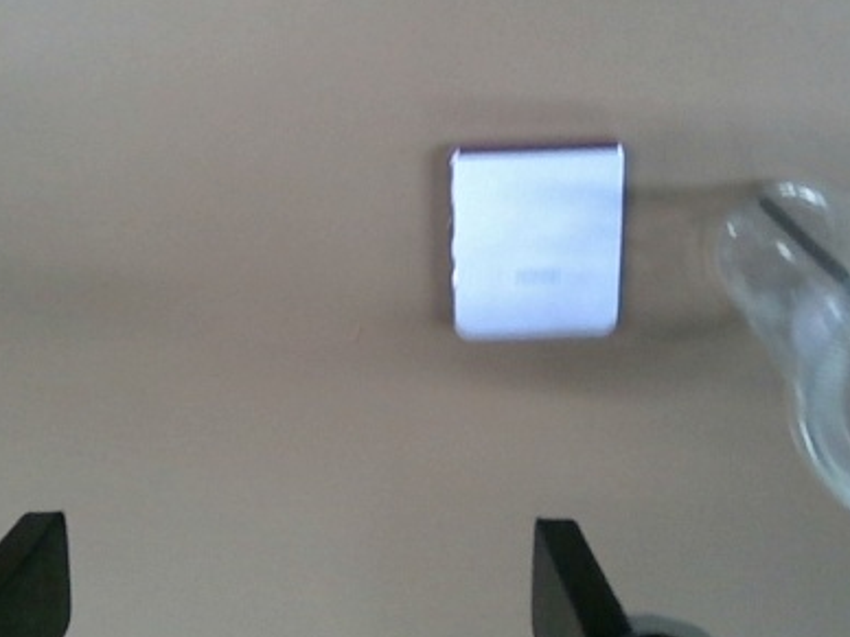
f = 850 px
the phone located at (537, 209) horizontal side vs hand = Right.
